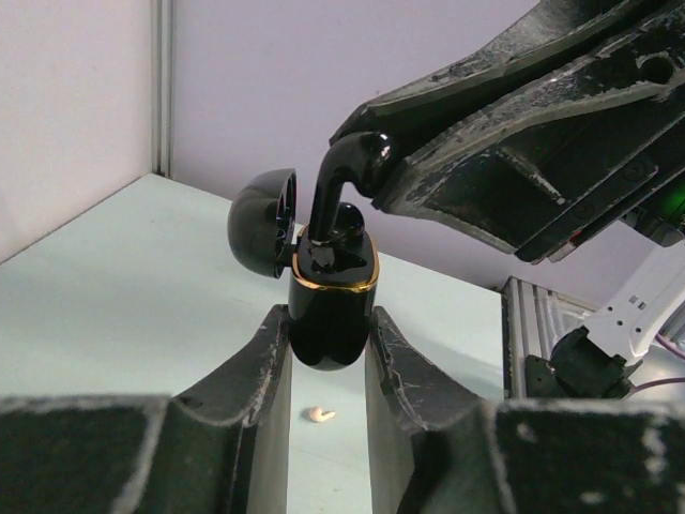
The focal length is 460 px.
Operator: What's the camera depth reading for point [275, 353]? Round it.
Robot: 0.10 m
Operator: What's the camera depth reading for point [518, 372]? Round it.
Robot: 0.67 m
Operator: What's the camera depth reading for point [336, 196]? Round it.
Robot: 0.11 m
